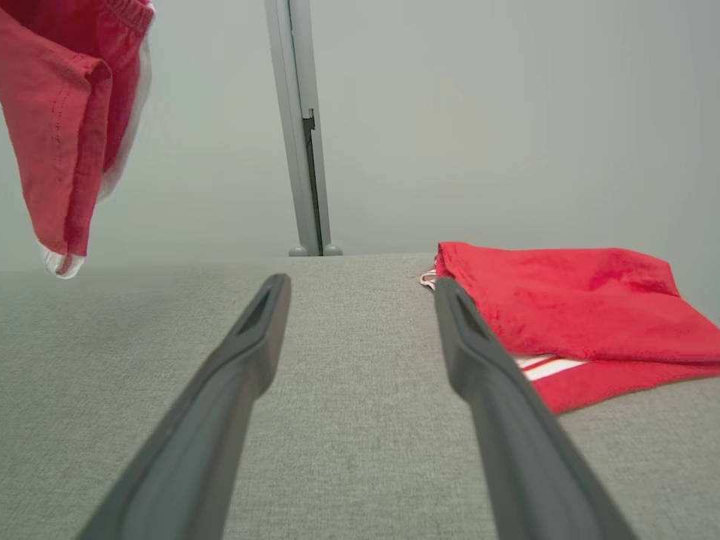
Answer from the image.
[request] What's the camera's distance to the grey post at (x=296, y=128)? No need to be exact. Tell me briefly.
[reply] Looks like 633 mm.
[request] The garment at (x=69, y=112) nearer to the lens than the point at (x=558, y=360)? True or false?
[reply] True.
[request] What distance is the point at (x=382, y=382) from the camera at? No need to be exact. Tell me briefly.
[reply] 252 mm, roughly.
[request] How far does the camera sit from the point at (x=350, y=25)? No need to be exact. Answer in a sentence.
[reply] It's 550 mm away.
